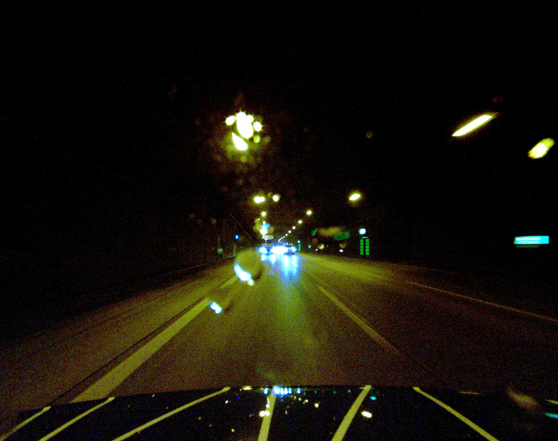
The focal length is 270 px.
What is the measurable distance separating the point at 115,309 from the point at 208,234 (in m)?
16.6

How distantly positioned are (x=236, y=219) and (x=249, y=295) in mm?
31922

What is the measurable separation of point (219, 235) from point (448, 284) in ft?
73.9

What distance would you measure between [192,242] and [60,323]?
13.3 metres

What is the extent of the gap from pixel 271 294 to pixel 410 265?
1347 cm

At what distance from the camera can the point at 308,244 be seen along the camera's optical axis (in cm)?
7375

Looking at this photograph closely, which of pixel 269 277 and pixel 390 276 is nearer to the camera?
pixel 390 276

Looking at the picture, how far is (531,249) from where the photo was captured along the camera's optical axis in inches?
432

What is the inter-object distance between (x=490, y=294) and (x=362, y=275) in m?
6.04

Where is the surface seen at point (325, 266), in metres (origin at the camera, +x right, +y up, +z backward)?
(3.41, -3.38, -19.85)

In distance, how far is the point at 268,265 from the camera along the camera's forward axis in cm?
2245

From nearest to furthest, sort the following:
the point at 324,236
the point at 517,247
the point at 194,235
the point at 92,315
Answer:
the point at 92,315 → the point at 517,247 → the point at 194,235 → the point at 324,236

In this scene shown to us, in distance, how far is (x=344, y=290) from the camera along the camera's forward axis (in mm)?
9581

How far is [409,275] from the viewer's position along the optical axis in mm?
13644

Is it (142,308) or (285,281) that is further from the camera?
(285,281)

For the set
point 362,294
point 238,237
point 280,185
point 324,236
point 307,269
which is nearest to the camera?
point 362,294

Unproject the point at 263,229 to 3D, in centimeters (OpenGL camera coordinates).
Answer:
(-416, -246, -7109)

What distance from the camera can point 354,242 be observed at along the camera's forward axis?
34.7m

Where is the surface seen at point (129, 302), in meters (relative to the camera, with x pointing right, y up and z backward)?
(-4.81, -2.60, -8.49)

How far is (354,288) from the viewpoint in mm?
10094

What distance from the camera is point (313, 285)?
36.1 ft

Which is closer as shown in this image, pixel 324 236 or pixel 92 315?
pixel 92 315

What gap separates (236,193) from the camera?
717 inches
